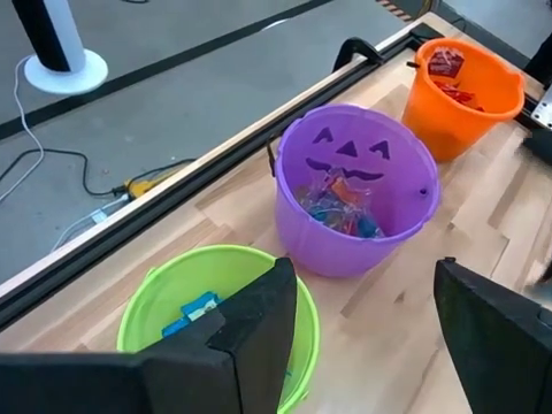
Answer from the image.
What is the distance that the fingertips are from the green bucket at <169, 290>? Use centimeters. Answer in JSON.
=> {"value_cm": 26.3}
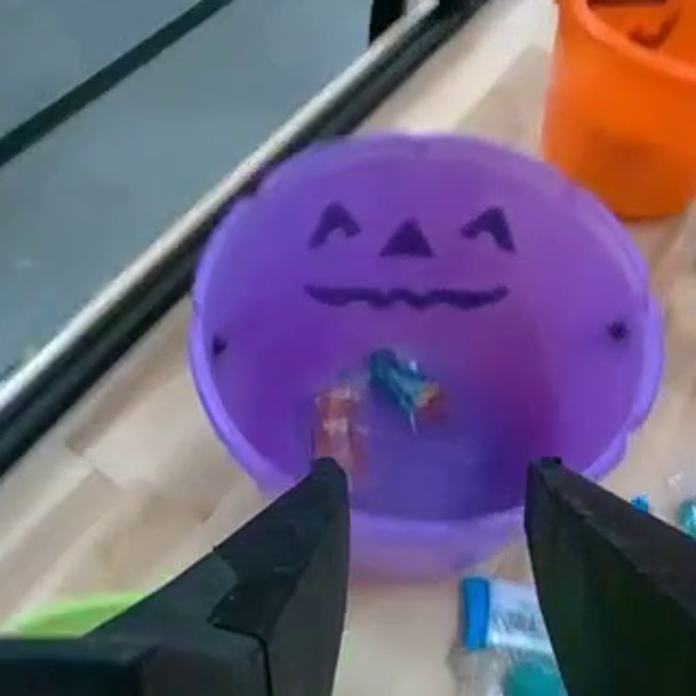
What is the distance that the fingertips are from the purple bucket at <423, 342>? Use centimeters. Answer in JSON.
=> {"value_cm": 28.3}
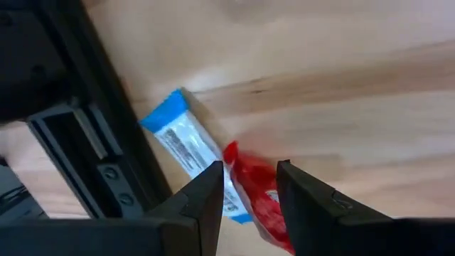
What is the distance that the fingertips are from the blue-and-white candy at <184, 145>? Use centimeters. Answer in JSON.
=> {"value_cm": 4.8}
